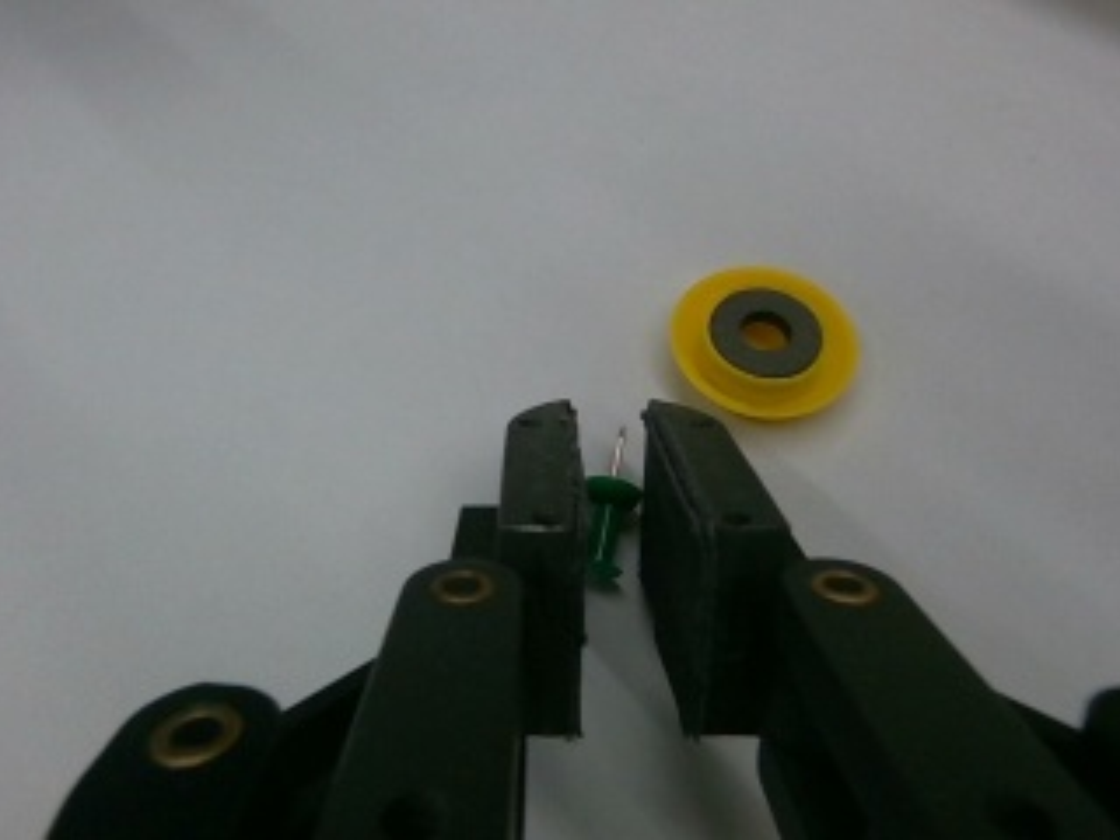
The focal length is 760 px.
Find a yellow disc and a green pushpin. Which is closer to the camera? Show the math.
Yellow disc: at (764, 341), depth ≈ 12.1 cm
Green pushpin: at (614, 498), depth ≈ 9.4 cm
Depths: 9.4 < 12.1
Closer to the camera: green pushpin
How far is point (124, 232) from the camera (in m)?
0.143
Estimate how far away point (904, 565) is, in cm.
10.6
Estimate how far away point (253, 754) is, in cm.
5.4
